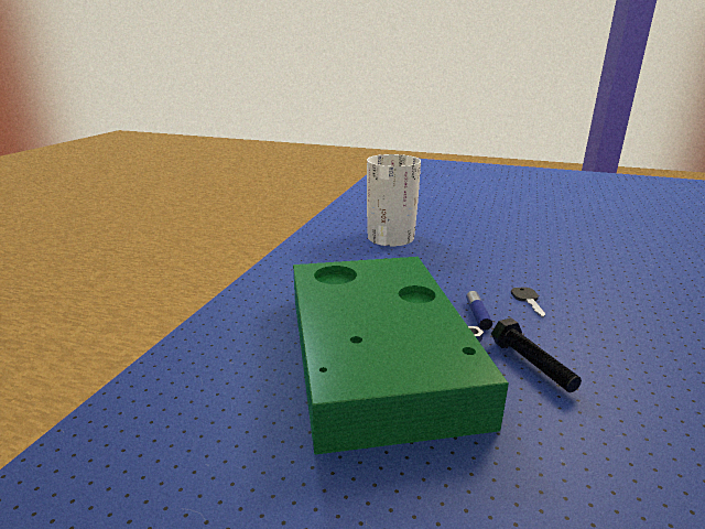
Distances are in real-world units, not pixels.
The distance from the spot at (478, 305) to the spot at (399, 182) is 16.2 cm.
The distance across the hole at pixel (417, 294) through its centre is 2.6 cm.
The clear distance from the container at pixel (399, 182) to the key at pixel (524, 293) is 13.2 cm.
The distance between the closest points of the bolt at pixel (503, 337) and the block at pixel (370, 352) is 2.9 cm.
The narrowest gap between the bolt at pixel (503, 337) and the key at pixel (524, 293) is 4.2 cm.
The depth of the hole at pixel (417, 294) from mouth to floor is 0.7 cm.
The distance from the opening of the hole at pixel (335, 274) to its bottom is 0.8 cm.
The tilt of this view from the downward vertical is 65°.
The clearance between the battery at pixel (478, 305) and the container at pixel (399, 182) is 12.7 cm.
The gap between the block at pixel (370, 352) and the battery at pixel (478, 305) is 2.9 cm.
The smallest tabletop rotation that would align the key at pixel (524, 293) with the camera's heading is 4°.
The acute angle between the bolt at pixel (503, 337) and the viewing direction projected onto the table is 23°.
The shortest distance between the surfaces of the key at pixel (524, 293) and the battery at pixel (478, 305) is 3.3 cm.
